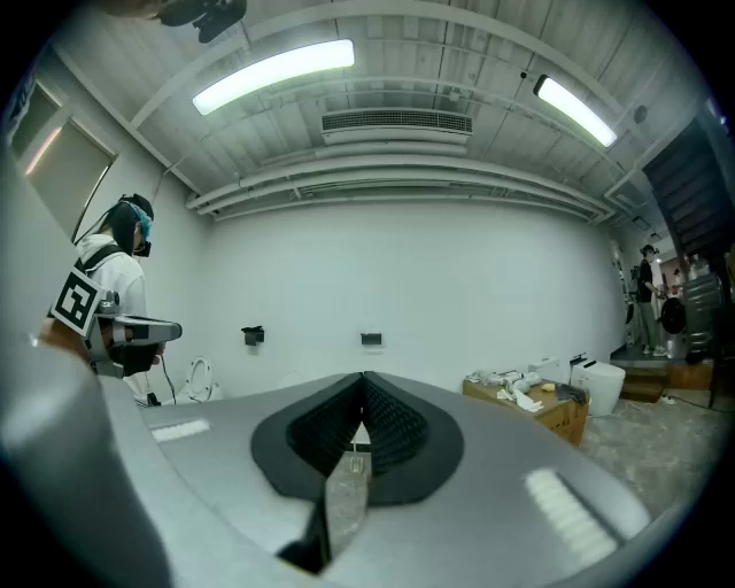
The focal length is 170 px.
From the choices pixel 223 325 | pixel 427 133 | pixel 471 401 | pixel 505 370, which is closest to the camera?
pixel 471 401

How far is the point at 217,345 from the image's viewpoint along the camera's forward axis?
1713 millimetres

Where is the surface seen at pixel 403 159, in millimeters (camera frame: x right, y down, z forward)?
(359, -1252, 1408)

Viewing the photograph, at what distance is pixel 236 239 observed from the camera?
6.599ft

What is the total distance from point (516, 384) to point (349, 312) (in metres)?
1.631

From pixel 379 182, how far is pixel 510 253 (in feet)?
5.810

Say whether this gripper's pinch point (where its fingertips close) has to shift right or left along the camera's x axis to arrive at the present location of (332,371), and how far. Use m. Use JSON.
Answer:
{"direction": "left", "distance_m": 0.320}

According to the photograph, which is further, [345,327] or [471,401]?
[345,327]

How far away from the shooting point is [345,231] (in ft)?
6.189

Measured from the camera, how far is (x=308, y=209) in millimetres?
1998

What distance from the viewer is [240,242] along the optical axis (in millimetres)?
1988

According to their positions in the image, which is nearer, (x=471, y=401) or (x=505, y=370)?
(x=471, y=401)

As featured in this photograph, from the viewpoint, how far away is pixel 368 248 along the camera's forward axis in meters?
1.817

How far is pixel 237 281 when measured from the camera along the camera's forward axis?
6.123 feet

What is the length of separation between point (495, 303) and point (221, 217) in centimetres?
376.6

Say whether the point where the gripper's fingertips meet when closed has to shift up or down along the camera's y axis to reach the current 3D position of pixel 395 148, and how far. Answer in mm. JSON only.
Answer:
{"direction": "up", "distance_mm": 1413}

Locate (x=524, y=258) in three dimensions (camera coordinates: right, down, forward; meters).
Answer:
(1.924, -0.380, 1.665)

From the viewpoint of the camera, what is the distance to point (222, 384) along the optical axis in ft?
5.270

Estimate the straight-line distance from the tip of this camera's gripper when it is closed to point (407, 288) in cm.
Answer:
164.0

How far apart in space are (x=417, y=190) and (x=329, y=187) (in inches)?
41.92

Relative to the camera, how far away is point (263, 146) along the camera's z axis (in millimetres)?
1387

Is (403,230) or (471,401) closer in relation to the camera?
(471,401)

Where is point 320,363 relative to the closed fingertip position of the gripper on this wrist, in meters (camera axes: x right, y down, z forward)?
(-0.436, 0.668, 1.496)

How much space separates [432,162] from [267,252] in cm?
206.9

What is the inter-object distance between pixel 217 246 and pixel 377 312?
8.007 feet

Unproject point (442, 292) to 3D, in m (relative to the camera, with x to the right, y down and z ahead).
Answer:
(0.769, 0.021, 1.658)

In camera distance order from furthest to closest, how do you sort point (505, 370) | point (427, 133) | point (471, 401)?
point (505, 370)
point (427, 133)
point (471, 401)
